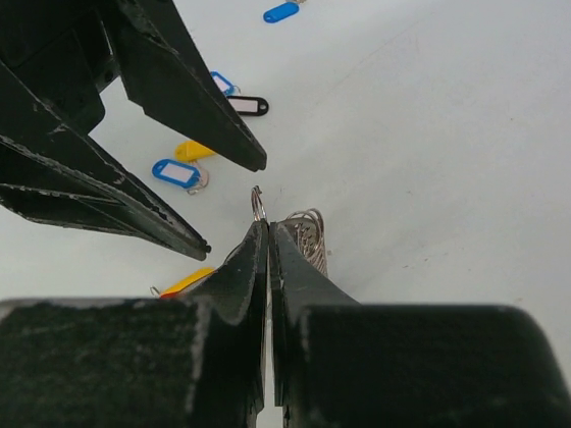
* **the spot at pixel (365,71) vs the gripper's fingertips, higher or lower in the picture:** higher
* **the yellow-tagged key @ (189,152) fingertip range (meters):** 0.241
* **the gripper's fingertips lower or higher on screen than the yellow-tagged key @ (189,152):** lower
